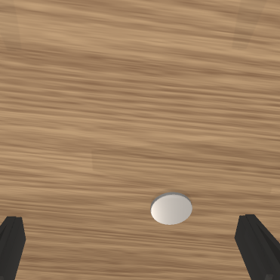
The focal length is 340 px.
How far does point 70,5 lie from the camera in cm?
11.4

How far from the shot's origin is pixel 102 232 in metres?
0.178

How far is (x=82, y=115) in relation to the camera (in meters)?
0.138

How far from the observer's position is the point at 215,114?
143 mm

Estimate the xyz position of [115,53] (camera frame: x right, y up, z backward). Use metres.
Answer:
(-0.009, 0.033, -0.125)

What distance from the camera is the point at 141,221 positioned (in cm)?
17.5

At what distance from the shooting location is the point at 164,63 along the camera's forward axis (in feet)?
0.422

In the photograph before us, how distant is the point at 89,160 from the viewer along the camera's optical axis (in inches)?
5.97

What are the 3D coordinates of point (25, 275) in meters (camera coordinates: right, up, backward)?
(-0.066, -0.078, -0.194)

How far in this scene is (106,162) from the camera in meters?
0.153
